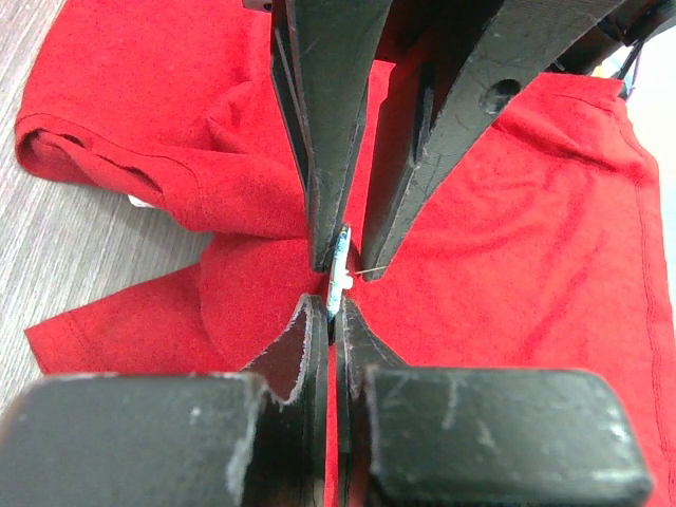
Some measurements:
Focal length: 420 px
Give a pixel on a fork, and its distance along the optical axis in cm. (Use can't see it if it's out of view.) can't see it
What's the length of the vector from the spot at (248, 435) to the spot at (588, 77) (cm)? 51.2
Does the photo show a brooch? yes
